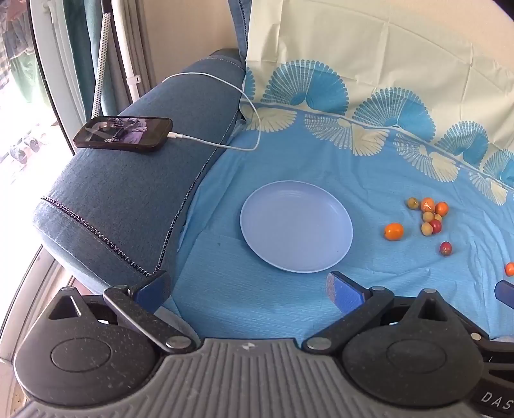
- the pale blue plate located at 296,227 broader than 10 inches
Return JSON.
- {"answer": false}
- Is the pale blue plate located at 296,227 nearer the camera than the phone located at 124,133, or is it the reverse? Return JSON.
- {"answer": "phone"}
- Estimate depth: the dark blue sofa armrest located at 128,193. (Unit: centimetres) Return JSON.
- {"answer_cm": 27.1}
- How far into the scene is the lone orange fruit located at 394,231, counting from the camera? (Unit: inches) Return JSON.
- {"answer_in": 15.0}
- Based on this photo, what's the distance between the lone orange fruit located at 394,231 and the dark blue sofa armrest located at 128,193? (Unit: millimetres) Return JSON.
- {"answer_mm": 434}
